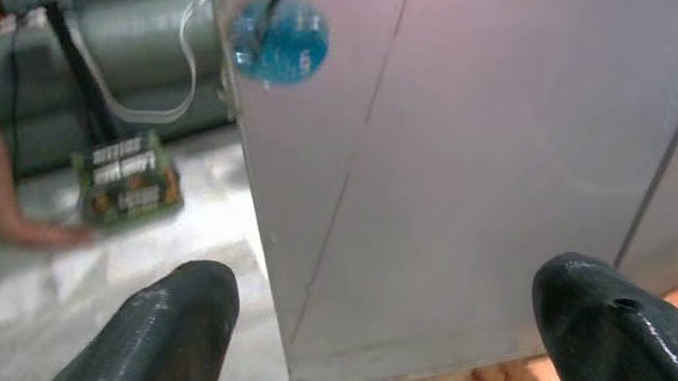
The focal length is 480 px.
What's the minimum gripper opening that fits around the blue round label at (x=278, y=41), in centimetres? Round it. Around 6 cm across.
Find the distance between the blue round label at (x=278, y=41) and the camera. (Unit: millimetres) 321 mm, roughly.
